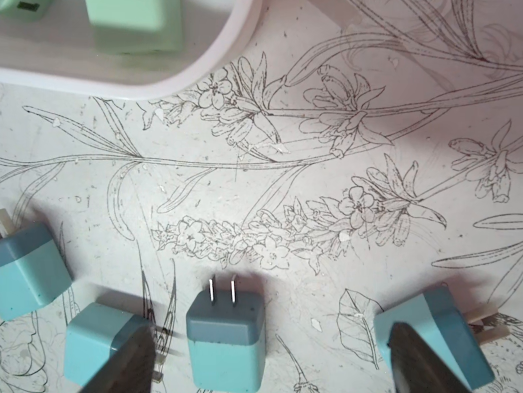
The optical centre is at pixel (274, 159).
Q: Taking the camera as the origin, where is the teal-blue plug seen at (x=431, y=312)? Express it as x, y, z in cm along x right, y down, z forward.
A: (8.0, 7.4, 16.9)
